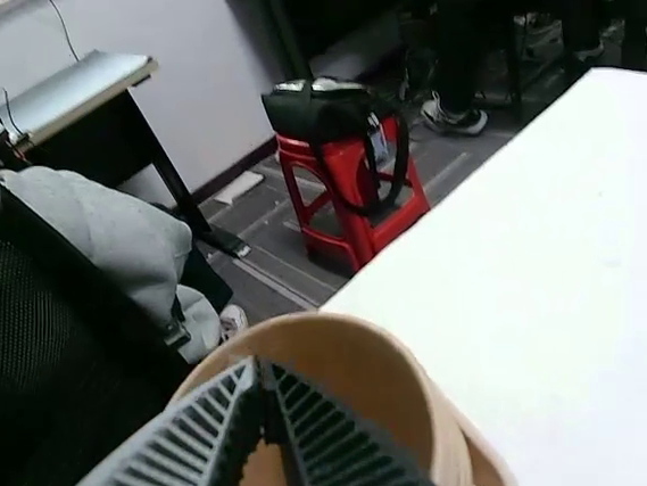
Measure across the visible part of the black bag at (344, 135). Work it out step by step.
True size ~ 22.5 cm
Opposite edges: (317, 160), (384, 99)
Apparent size = sqrt((384 - 317)**2 + (160 - 99)**2) = 91 px
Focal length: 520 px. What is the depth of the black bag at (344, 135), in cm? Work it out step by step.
Distance from the camera = focal length * true size / apparent size = 520 * 22.5 / 91 = 128.6 cm
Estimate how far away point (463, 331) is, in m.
0.343
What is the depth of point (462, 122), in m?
1.867
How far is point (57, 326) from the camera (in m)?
0.525
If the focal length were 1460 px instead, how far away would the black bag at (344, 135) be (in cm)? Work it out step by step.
Distance from the camera = focal length * true size / apparent size = 1460 * 22.5 / 91 = 361.0 cm
